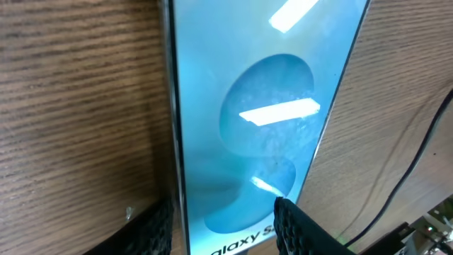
<question>Is the phone located at (258, 52) right of the gripper or left of it? Format: JSON</question>
<answer>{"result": "right"}</answer>
